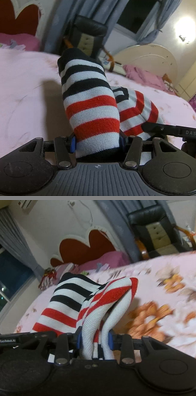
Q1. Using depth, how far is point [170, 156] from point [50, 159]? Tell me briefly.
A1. About 161mm.

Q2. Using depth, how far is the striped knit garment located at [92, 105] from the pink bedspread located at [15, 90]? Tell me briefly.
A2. About 203mm.

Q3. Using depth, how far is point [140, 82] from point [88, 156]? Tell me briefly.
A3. About 1691mm.

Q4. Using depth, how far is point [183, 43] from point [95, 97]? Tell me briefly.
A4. About 2741mm.

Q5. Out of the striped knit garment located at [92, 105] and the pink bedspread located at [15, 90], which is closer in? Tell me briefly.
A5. The nearer one is the striped knit garment.

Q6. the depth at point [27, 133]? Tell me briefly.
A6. Estimated at 168mm.

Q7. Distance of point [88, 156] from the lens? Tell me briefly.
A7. Estimated at 100mm.

